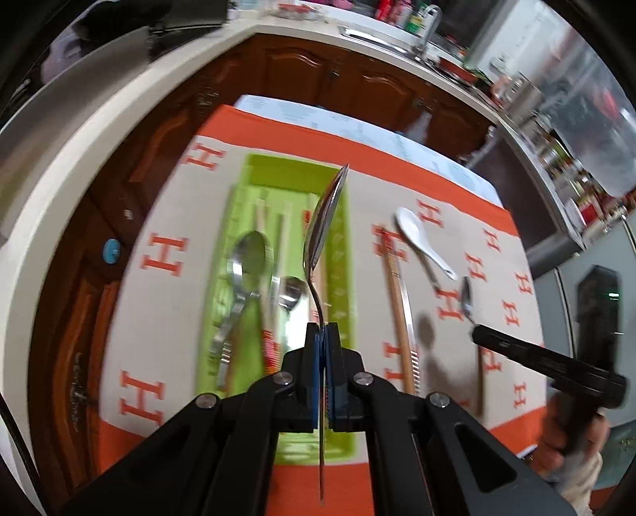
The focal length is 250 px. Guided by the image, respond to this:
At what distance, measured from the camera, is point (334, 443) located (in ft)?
0.567

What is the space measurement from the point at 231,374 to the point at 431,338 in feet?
0.741

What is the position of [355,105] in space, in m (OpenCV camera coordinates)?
(0.163, -0.673, 0.840)

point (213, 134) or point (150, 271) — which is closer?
point (150, 271)

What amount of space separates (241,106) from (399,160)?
0.319 metres

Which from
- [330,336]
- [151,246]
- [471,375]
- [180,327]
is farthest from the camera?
[471,375]

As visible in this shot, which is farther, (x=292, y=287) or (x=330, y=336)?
(x=292, y=287)

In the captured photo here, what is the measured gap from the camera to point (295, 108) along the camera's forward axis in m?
0.412

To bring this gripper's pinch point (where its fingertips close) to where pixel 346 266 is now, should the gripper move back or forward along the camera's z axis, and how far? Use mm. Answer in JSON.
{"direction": "forward", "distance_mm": 97}

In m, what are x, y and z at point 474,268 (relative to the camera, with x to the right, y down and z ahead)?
(0.257, 0.000, 0.341)

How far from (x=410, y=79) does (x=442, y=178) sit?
0.622 m

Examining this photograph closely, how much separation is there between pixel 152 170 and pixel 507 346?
1.831 feet

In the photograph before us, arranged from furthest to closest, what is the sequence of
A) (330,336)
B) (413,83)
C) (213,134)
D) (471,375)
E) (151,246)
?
(413,83) > (213,134) > (471,375) > (151,246) > (330,336)

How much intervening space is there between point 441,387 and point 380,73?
3.283 ft

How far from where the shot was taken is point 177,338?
194mm

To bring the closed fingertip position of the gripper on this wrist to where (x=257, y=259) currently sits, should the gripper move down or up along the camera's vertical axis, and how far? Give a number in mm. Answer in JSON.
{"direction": "up", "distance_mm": 43}

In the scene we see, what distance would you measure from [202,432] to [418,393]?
0.249 m

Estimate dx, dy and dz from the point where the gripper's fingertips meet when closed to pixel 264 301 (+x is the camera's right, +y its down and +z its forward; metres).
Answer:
(-0.048, -0.004, 0.092)

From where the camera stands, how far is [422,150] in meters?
0.469

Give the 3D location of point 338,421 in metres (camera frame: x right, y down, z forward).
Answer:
(0.007, 0.048, 0.066)

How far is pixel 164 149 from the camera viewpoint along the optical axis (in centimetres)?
36.2

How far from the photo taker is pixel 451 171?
1.546 ft

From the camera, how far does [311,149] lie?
34.9 cm

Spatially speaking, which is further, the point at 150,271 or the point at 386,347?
the point at 386,347

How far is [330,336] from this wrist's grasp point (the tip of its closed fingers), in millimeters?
25

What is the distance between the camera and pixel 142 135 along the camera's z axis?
272 millimetres

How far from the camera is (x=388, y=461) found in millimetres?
45
